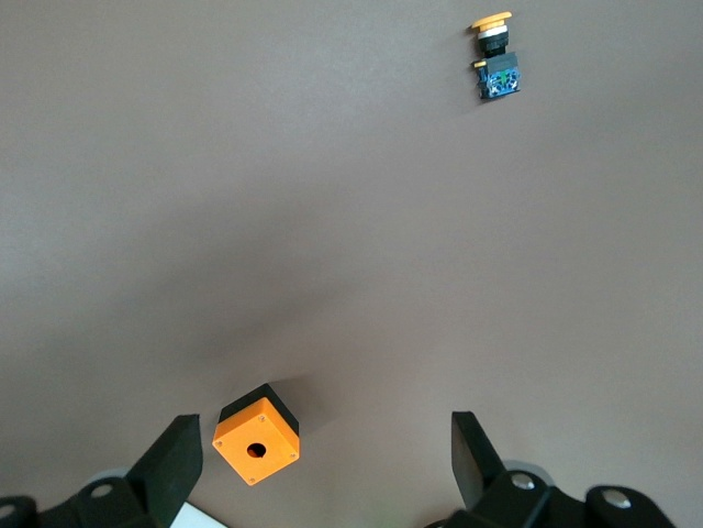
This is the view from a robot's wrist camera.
How far off is point (551, 164) from whoever took this picture? Roughly is fine. Answer in a sentence.
Answer: It's roughly 0.49 m from the lens.
Please report the distance between the lens and point (338, 177). Roughly is fine. Answer in a sentence.
Answer: It's roughly 0.47 m from the lens.
Is it more than 0.3 m from the camera to point (293, 285)? Yes or no?
Answer: Yes.
Point (393, 252) closer than 0.2 m to the lens? Yes or no?
Answer: No.
Give me the range from the camera to point (432, 31). Roughly is fine. Tell me briefly.
Answer: Maybe 0.44 m.
How far is point (46, 150) from where the picture was taken? Roughly is fine. Tell me briefly.
Answer: Somewhere near 0.43 m.
If I'm looking through this camera, how far away is point (435, 84)? Roughly is fine. Tell me briefly.
Answer: Close to 0.45 m.
